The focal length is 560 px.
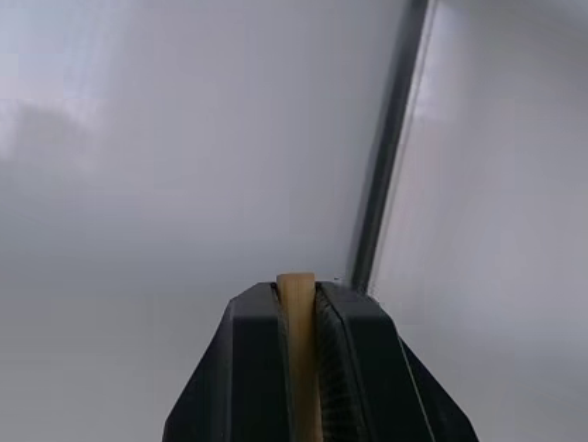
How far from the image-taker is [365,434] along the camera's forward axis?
62 millimetres

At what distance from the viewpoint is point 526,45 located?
0.84m

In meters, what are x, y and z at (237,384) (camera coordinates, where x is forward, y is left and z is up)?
(0.066, 0.007, -0.020)

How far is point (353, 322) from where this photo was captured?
3.06 inches

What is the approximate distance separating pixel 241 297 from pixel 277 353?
0.065ft

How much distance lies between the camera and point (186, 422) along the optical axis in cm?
6.5

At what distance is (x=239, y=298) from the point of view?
0.09 metres

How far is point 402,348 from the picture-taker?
0.244ft

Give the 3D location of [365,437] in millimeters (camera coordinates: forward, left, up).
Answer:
(62, -8, -24)

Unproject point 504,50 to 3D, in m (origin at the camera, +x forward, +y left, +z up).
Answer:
(0.833, -0.293, 0.239)

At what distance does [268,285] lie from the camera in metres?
0.10

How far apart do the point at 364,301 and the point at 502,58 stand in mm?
833

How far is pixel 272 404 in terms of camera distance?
6.4 cm

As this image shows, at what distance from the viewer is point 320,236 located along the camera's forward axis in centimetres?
74.4
